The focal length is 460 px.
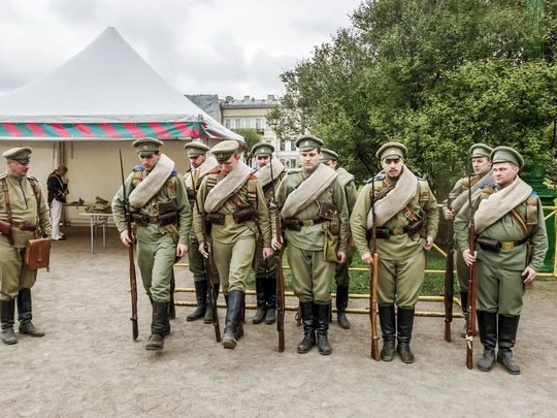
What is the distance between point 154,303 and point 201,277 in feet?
3.74

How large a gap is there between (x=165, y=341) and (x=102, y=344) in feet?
2.01

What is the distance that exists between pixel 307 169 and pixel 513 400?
258 centimetres

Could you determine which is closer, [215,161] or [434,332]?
[434,332]

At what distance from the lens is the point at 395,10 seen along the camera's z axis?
1183cm

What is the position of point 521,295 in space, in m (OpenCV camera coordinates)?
(2.12, 0.76, 4.04)

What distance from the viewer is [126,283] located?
6973 millimetres

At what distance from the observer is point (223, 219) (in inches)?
181

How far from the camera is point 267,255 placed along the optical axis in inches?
180

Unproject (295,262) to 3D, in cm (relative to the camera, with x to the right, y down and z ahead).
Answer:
(16, 52, 446)

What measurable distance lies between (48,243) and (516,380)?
4.63 m

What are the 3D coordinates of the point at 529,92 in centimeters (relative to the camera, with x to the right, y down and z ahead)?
(393, -182, 723)

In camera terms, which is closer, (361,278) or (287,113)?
(361,278)

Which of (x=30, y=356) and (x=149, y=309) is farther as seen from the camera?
(x=149, y=309)

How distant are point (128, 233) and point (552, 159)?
7447 mm

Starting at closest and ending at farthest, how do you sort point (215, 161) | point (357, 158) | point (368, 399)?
point (368, 399), point (215, 161), point (357, 158)

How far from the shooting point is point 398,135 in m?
8.79

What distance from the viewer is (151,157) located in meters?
4.62

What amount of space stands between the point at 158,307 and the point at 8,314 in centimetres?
163

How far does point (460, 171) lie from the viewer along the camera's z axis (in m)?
8.70

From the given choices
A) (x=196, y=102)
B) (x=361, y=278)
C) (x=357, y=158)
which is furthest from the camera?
(x=196, y=102)

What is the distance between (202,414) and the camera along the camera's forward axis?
3.26 metres

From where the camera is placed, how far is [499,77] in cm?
753
